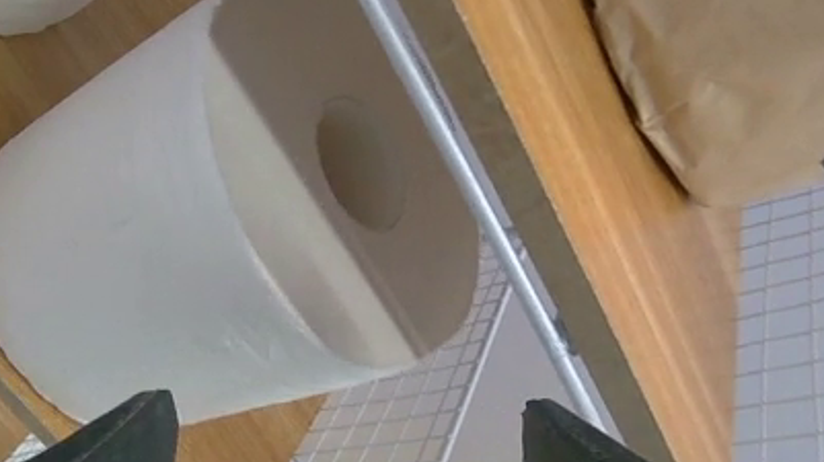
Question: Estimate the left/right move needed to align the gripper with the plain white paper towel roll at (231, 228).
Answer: Just about 25 mm to the left.

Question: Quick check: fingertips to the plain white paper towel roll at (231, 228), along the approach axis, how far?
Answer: Roughly 42 mm ahead of the tips.

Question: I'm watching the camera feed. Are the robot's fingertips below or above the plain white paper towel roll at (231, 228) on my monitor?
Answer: The robot's fingertips appear below the plain white paper towel roll at (231, 228) in the picture.

